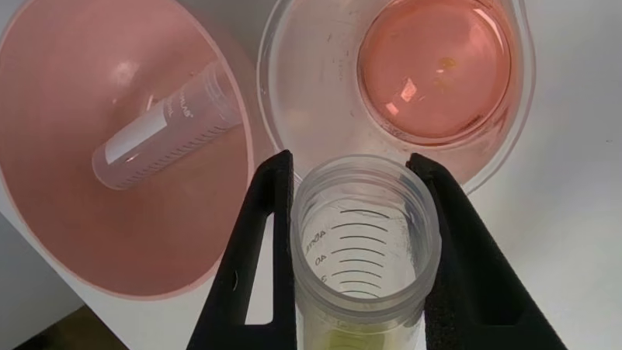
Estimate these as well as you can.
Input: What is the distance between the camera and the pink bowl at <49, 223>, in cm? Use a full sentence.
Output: The pink bowl at <49, 223> is at a depth of 26.2cm.
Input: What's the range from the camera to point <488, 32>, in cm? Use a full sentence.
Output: Relative to the camera, point <488, 32> sits at a depth of 22.7cm.
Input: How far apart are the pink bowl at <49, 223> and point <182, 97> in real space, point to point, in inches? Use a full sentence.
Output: The direct distance between the pink bowl at <49, 223> and point <182, 97> works out to 4.1in.
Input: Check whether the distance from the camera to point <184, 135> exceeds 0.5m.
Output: no
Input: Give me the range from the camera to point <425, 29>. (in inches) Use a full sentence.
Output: The camera is separated from point <425, 29> by 9.3in.
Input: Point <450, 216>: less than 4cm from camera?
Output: no
